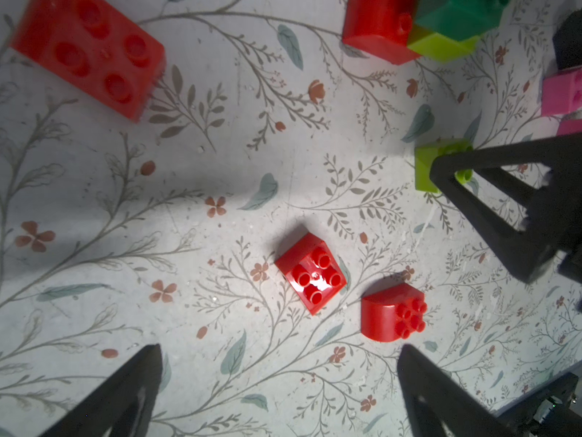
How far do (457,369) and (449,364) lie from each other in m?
0.019

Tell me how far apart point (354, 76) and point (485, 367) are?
0.361 metres

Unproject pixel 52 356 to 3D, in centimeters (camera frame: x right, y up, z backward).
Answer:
(-12.4, -6.7, -11.9)

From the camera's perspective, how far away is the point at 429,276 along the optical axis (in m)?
0.234

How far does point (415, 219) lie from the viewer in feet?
0.688

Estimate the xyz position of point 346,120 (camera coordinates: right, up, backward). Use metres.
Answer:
(0.035, 0.060, -0.163)

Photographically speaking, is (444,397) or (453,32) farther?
(453,32)

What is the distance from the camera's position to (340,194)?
17.3 cm

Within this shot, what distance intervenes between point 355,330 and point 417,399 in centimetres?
12.7

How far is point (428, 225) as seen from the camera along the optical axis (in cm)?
21.8

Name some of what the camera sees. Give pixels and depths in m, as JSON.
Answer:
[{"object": "red square brick", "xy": [311, 278], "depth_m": 0.149}, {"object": "larger red brick", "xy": [90, 56], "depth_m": 0.087}, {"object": "red rounded brick", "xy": [390, 314], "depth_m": 0.194}]

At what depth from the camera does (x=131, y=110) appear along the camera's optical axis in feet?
0.319

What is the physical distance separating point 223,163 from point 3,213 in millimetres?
100

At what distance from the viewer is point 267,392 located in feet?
0.602

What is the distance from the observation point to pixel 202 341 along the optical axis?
153mm

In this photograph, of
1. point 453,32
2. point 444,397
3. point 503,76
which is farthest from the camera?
point 503,76

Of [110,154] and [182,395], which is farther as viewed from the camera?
[182,395]

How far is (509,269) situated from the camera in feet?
0.472
